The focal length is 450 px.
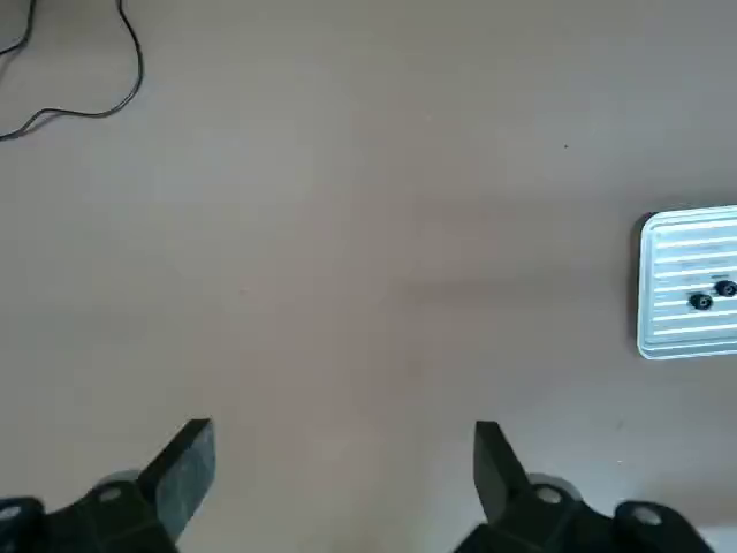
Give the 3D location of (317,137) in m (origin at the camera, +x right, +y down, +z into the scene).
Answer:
(-0.065, -0.179, 0.549)

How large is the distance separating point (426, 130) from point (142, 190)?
36.6 cm

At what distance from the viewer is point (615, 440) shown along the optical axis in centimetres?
63.8

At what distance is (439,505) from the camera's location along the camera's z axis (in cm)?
66.2

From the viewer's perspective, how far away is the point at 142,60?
53.2 cm

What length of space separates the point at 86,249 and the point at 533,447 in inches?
26.43

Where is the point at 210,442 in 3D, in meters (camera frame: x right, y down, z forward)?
(-0.050, 0.050, 0.138)

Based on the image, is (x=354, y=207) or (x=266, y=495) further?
(x=266, y=495)

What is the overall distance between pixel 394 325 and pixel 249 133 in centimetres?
30.7

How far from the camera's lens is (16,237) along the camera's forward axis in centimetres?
57.7

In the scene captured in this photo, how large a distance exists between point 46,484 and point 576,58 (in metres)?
0.929

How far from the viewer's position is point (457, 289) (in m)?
0.590

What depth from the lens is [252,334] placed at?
60.5 cm

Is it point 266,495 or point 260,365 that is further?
point 266,495

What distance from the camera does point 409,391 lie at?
0.622m

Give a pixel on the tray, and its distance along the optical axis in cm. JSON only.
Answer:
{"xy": [675, 335], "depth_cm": 60.0}

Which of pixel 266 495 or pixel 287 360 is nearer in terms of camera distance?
pixel 287 360

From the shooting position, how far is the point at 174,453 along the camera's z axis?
11.7 centimetres
